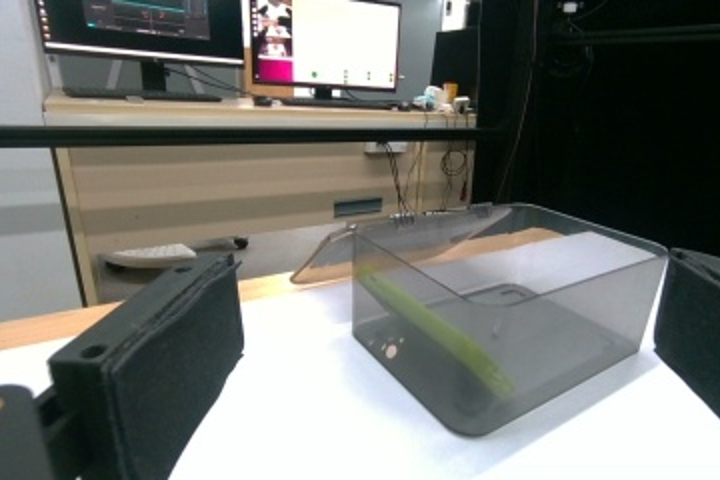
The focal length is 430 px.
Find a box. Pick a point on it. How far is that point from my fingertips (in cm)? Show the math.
Where the fingertips would meet: at (443, 264), depth ≈ 11.2 cm
Box: at (503, 291), depth ≈ 49.4 cm
Forward = object depth − fingertip depth = 49.4 − 11.2 = 38.2 cm
Right of the fingertips ≈ 10.5 cm
Down from the fingertips ≈ 5.3 cm
Total distance = √(forward² + right² + down²) = √(38.2² + 10.5² + 5.3²) = 40.0 cm
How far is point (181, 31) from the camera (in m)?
1.53
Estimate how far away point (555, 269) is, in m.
0.47
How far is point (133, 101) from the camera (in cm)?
127.6
